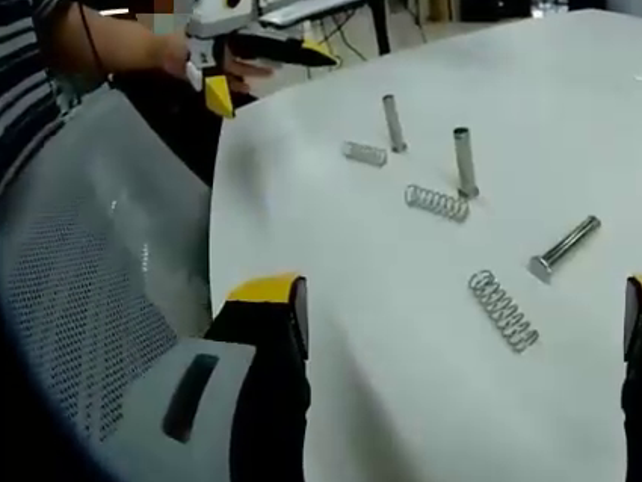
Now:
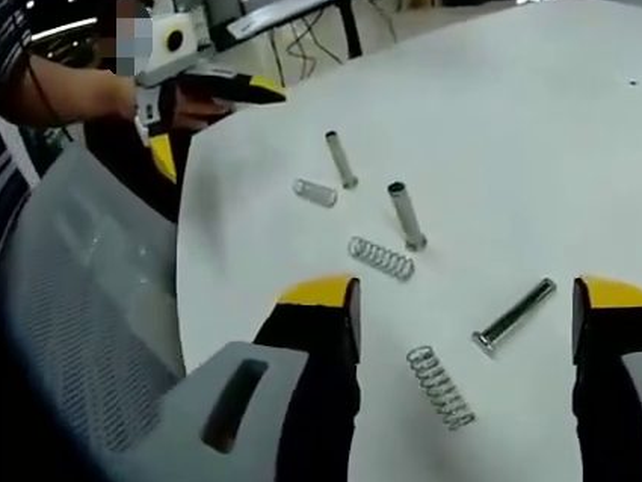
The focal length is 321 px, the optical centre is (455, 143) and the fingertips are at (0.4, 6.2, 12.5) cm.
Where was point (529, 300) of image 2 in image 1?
[579, 230]
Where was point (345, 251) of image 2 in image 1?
[400, 199]
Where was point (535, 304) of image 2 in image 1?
[585, 234]
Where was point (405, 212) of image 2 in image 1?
[464, 159]
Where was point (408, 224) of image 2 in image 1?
[465, 171]
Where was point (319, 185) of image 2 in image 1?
[370, 146]
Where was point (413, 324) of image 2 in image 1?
[471, 254]
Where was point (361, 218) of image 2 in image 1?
[413, 175]
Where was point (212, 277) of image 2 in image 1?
[251, 226]
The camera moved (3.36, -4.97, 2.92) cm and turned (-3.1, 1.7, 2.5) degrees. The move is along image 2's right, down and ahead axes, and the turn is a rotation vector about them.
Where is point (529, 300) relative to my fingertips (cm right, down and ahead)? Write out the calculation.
Match in image 1: (579, 230)
Lens distortion: too large to triangulate
Depth ≈ 17.0 cm
Right of the camera ≈ 4.4 cm
Down from the camera ≈ 9.4 cm
From the fingertips = (right, down, depth) - fingertips = (4.4, 9.4, 17.0) - (0.4, 6.2, 12.5) = (4.0, 3.2, 4.5) cm
Is that point where the fingertips would close? no
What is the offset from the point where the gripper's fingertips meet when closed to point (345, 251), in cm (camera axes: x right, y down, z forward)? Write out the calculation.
Match in image 1: (400, 199)
Lens distortion: too large to triangulate
Depth ≈ 22.8 cm
Right of the camera ≈ -8.5 cm
Down from the camera ≈ 8.4 cm
From the fingertips = (right, down, depth) - fingertips = (-8.5, 8.4, 22.8) - (0.4, 6.2, 12.5) = (-8.9, 2.2, 10.3) cm
Is that point where the fingertips would close? no
